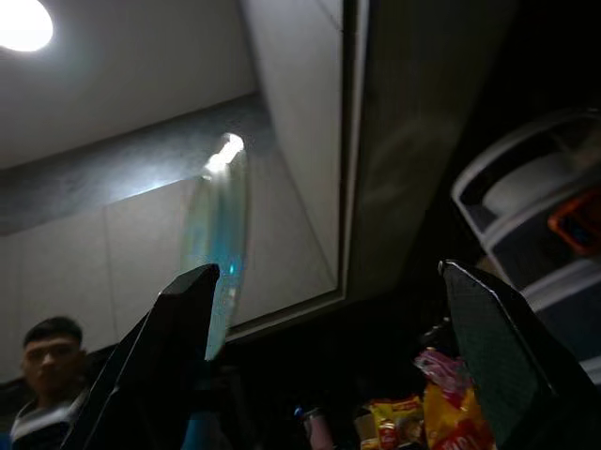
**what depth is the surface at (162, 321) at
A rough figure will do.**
Maybe 8 centimeters.

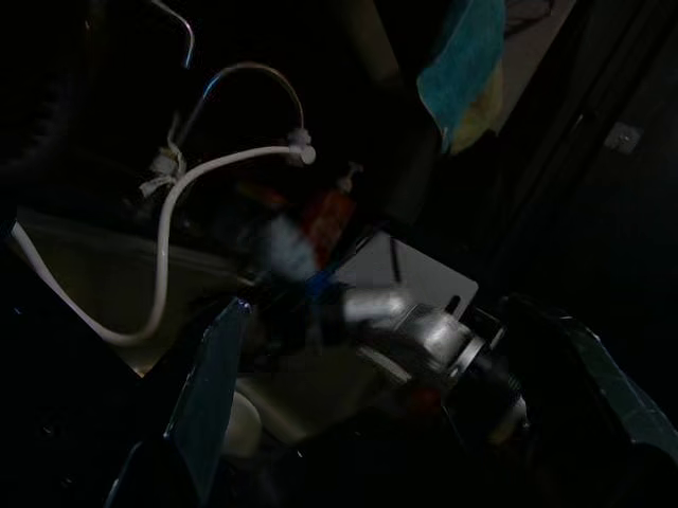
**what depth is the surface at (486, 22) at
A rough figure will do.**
Maybe 59 centimeters.

